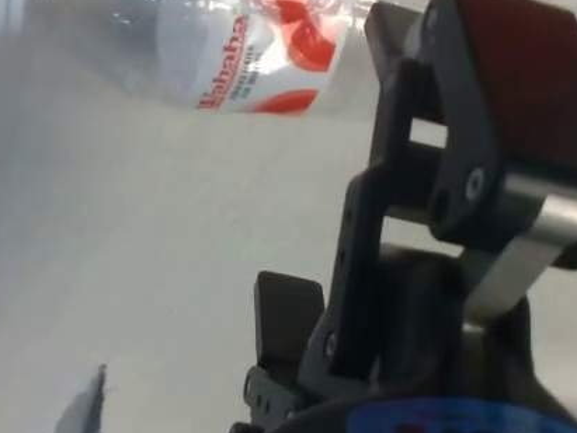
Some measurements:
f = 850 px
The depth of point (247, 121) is 37.9cm.
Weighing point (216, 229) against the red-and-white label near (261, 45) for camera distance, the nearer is the red-and-white label near (261, 45).
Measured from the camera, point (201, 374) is 49.8cm away.
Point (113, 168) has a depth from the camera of 37.3cm.
